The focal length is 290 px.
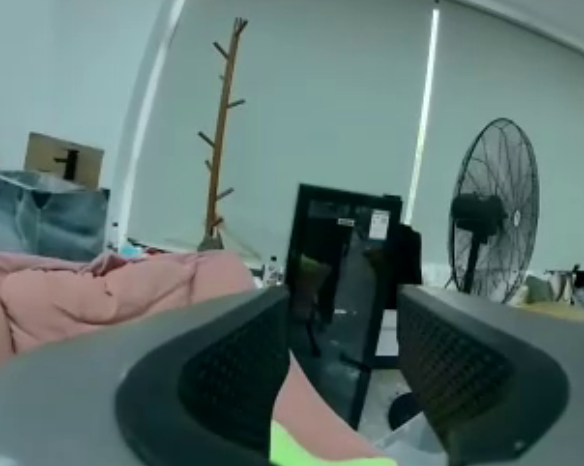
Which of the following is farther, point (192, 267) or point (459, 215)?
point (459, 215)

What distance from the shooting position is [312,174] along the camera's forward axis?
168.4cm

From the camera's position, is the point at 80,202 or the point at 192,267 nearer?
the point at 192,267

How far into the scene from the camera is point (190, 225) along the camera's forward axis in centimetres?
174.4

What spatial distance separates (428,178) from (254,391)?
6.125ft

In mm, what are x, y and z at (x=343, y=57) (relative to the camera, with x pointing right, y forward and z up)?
(296, 1537, 1065)

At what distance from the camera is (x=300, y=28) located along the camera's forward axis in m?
1.50

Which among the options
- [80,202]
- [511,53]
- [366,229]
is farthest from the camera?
[511,53]

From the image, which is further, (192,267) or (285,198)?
(285,198)

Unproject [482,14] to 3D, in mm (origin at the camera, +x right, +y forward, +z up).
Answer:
(1392, 1443, 1544)

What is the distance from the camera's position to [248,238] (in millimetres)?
1752

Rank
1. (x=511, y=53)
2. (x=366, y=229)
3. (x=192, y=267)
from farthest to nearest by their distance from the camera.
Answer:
1. (x=511, y=53)
2. (x=366, y=229)
3. (x=192, y=267)

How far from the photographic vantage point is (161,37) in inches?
57.29

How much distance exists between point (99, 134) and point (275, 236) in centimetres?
116.1

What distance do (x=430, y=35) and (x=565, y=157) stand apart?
4.807ft

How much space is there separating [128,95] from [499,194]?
6.223 ft

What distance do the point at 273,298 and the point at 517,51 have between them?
2.55m

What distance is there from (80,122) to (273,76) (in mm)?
1174

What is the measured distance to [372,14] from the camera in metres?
1.47

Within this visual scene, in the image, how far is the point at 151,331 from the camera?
0.241ft

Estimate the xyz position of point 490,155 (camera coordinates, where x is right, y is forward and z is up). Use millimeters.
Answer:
(775, 955, 269)

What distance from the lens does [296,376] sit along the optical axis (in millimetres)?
618

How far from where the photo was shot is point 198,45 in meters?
1.53
